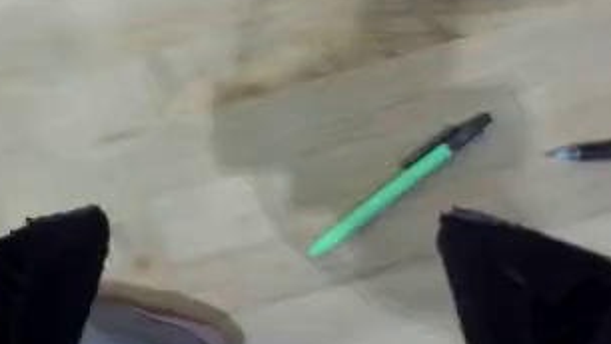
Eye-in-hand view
What distance is the spot at pixel x=438, y=119 from the camera at? Report lengths in centimetres. Format: JSON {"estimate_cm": 47.9}
Estimate the distance from the camera to the green pen near x=398, y=187. Report lengths in centimetres. Format: JSON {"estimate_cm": 47.8}
How far from the camera would you say the spot at pixel x=186, y=115 is? Report lengths in centimetres. Format: JSON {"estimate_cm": 47.8}
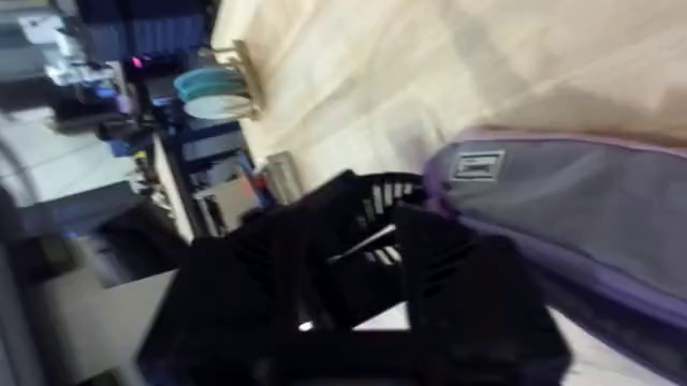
What distance is the spot at pixel x=349, y=299 from the camera at? Report lengths in centimetres. Format: JSON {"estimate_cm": 22.5}
Estimate the distance from the camera to the spot at pixel x=384, y=191. Report lengths in centimetres. Format: JSON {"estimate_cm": 24.4}
How far from the camera would you say the spot at pixel x=112, y=142 is? Report lengths in centimetres. Format: JSON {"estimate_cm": 535.4}
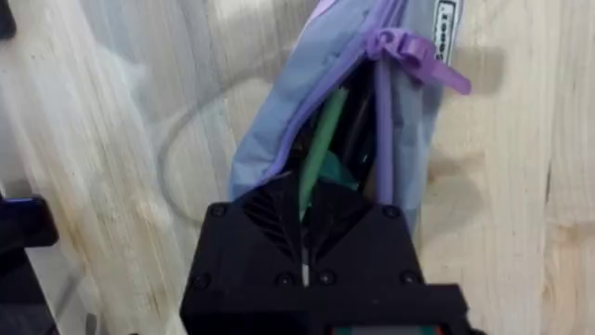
What distance is the spot at pixel x=185, y=273 from the camera at? Report lengths in centimetres. Format: JSON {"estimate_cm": 30.3}
Estimate the distance from the camera to the green pen near x=320, y=140. Report lengths in centimetres. Format: JSON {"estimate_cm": 19.3}
How far from the camera would you say the spot at pixel x=258, y=284 is? Report lengths in centimetres. Format: JSON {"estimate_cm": 12.1}
